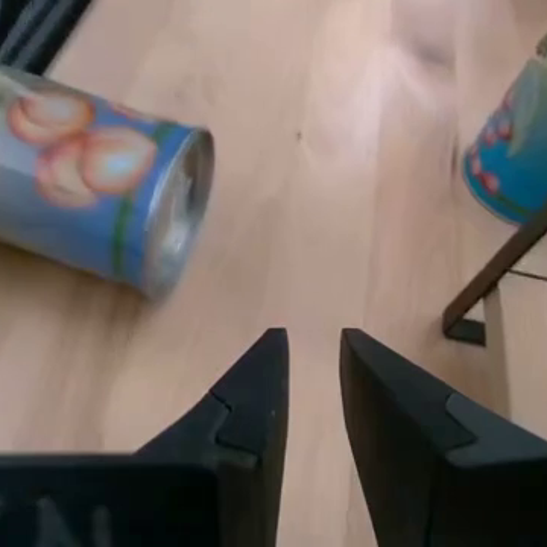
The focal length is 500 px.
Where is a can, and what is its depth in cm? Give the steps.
Position in the image: (70, 175)
Endpoints: (12, 243), (69, 88)
Span in pixels = √((69 − 12)² + (243 − 88)²) = 165 px
Real span ≈ 6.0 cm
Distance from the camera = focal length × real span / span in pixels = 500 × 6.0 / 165 = 18.2 cm
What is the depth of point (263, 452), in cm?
6.2
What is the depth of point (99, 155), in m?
0.17
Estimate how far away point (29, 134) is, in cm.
16.7
